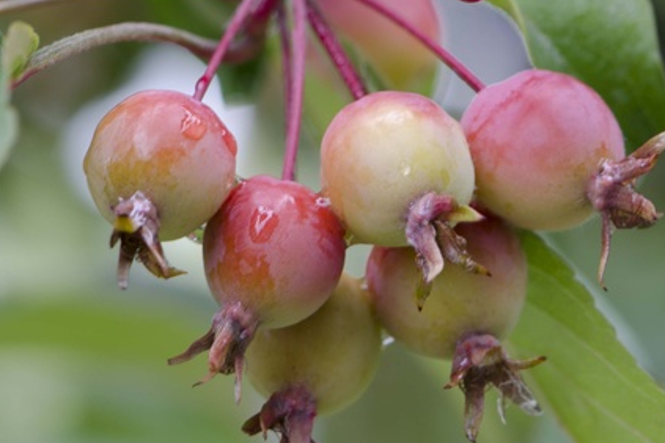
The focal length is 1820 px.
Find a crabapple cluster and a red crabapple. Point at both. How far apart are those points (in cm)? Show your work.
Crabapple cluster: pixel (381, 206), depth ≈ 16.7 cm
Red crabapple: pixel (266, 266), depth ≈ 16.6 cm
Difference across the image ≈ 1.2 cm
Depth difference = 16.7 - 16.6 = 0.1 cm
Distance = √(difference across the image² + depth difference²) = √(1.2² + 0.1²) = 1.2 cm
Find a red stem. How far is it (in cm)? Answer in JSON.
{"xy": [294, 74], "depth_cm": 19.1}
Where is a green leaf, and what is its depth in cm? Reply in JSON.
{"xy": [595, 35], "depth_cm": 20.6}
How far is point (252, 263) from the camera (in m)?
0.167
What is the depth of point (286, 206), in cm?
17.0
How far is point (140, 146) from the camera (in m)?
0.167
